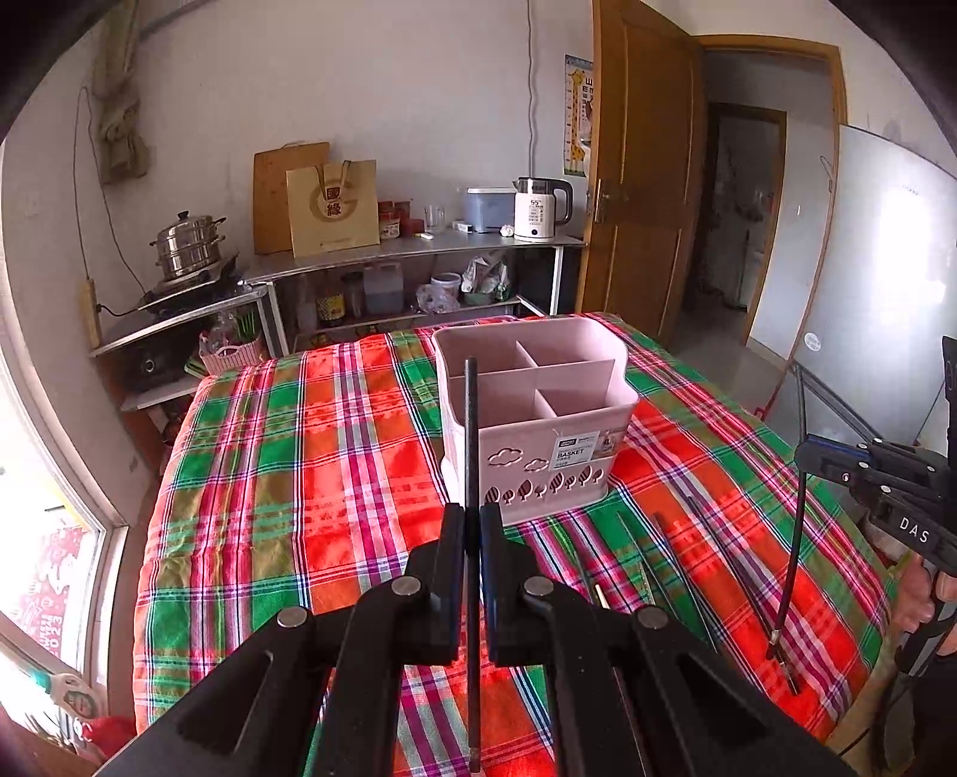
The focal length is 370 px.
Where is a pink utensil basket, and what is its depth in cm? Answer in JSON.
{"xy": [556, 400], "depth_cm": 29.7}
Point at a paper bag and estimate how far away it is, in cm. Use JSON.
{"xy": [334, 208], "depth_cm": 103.2}
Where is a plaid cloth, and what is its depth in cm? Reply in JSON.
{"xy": [300, 489], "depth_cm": 32.8}
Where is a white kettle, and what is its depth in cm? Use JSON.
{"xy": [536, 222], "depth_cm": 113.9}
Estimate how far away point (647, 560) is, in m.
0.269
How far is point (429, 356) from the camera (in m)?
0.531
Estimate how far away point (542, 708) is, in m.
0.184
